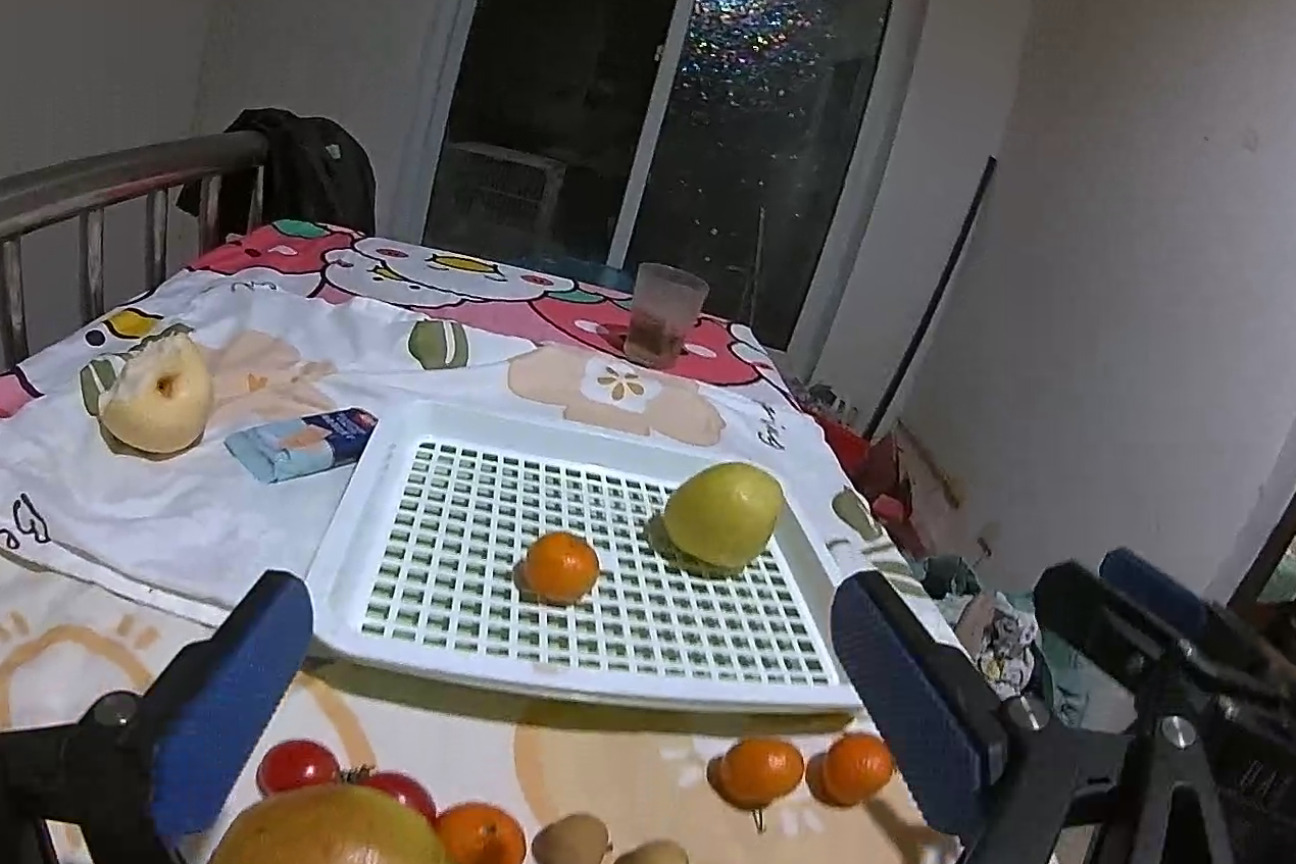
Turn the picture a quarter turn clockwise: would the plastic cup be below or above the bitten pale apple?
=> below
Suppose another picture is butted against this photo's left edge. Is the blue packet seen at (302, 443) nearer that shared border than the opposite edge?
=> yes
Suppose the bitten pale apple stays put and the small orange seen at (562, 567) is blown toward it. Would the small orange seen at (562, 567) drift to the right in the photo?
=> no
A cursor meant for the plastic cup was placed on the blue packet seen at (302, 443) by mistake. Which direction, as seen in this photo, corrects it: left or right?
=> right
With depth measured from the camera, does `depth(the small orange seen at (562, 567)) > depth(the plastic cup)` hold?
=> no
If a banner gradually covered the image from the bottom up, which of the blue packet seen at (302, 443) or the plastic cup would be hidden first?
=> the blue packet
